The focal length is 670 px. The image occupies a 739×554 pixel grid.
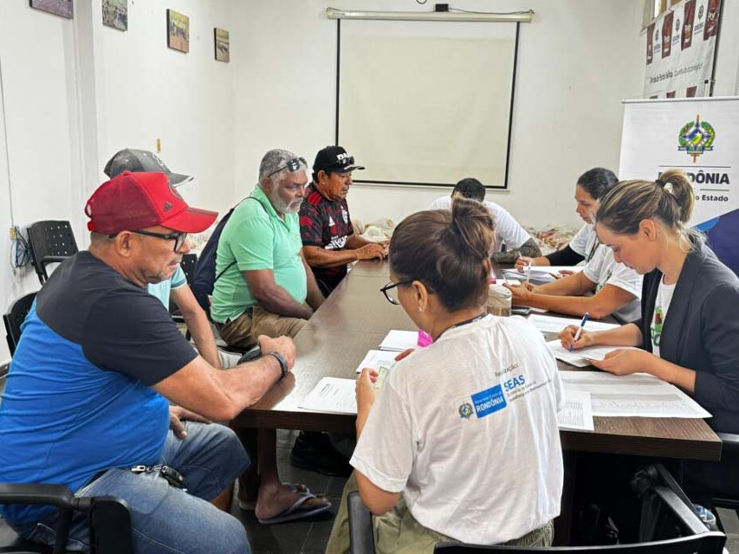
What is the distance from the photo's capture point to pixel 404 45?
247 inches

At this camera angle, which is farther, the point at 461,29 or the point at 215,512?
the point at 461,29

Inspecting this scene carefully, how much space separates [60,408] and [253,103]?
18.4 feet

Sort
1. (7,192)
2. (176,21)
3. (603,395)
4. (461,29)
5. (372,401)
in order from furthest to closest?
(461,29) → (176,21) → (7,192) → (603,395) → (372,401)

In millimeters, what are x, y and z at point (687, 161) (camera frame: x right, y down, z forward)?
(1558, -567, 3306)

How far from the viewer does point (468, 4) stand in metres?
6.13

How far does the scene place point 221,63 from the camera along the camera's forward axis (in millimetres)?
6147

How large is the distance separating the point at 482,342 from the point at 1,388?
315 cm

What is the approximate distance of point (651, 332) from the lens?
1.96 metres

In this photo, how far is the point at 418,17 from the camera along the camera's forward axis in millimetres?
6169

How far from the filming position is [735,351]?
5.25ft

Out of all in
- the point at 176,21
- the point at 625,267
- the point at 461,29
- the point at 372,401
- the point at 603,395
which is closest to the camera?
the point at 372,401

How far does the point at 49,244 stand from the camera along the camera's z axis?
3745 mm

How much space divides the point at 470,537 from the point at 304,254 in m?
2.45

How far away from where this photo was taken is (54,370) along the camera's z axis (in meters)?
1.32

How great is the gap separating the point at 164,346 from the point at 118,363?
0.30 ft

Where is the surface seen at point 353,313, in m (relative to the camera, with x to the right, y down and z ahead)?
(-0.06, 0.13, 2.43)

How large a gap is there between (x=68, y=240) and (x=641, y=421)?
3.41 meters

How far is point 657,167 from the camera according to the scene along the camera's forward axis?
3487 millimetres

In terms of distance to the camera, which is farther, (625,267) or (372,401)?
(625,267)

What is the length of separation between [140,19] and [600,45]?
4017 millimetres

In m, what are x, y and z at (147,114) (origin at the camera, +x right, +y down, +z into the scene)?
(-1.58, -1.16, 4.76)
